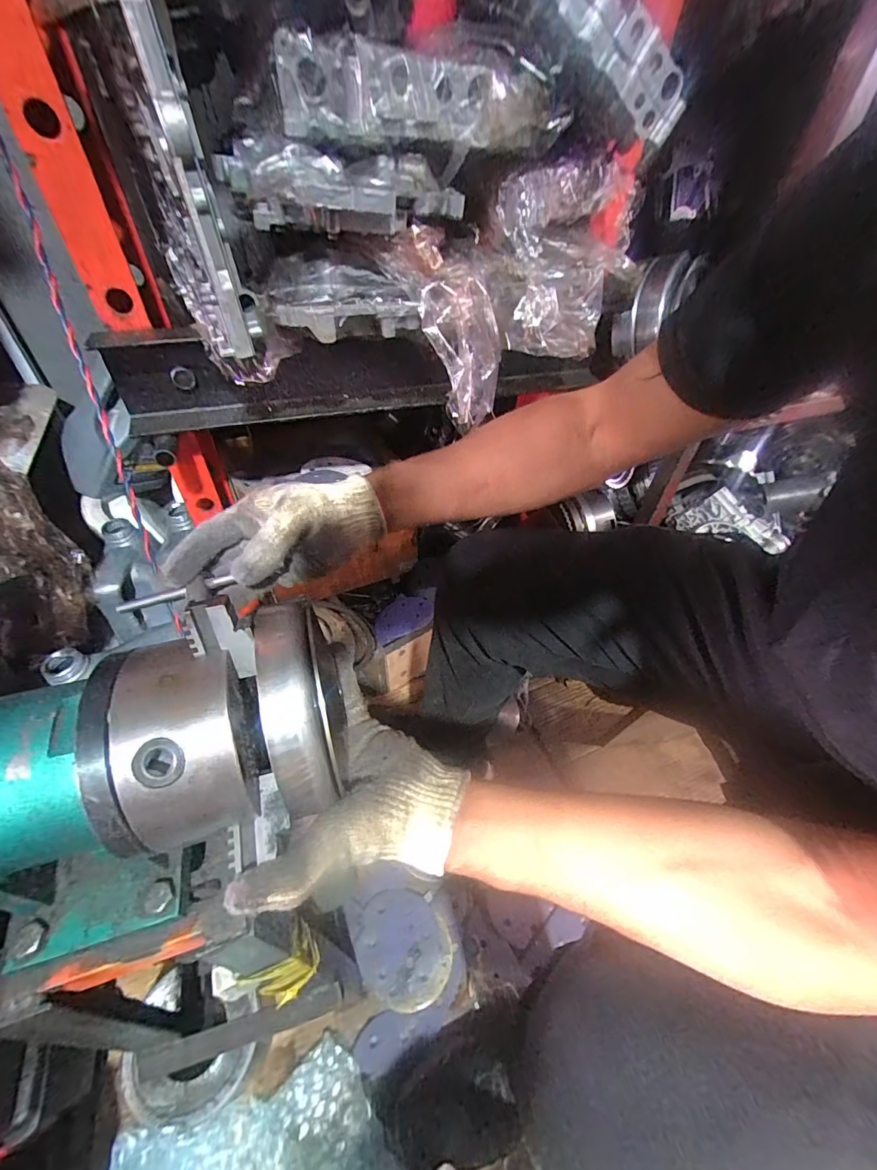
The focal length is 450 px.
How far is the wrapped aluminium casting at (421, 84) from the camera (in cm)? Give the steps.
Edges: (278, 93), (564, 107)
Real span ~ 24.2 cm
Span in pixels = sqrt((564 - 278)**2 + (107 - 93)**2) = 286 px
Distance = focal length * real span / span in pixels = 450 * 24.2 / 286 = 38.1 cm
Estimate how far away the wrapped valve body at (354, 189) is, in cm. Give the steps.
Edges: (217, 181), (455, 189)
Real span ~ 20.5 cm
Span in pixels = sqrt((455 - 217)**2 + (189 - 181)**2) = 238 px
Distance = focal length * real span / span in pixels = 450 * 20.5 / 238 = 38.8 cm
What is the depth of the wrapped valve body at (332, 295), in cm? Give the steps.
Edges: (264, 296), (419, 306)
Real span ~ 14.6 cm
Span in pixels = sqrt((419 - 264)**2 + (306 - 296)**2) = 155 px
Distance = focal length * real span / span in pixels = 450 * 14.6 / 155 = 42.4 cm
